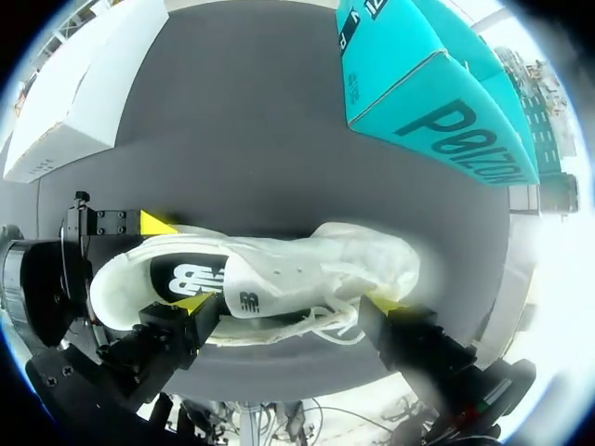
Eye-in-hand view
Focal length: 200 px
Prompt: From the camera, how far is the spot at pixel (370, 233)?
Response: 18 centimeters.

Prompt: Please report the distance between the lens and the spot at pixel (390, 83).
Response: 11 centimeters.

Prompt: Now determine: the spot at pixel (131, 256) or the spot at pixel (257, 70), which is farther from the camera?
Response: The spot at pixel (257, 70).

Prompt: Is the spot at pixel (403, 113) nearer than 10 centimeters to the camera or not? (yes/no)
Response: No.

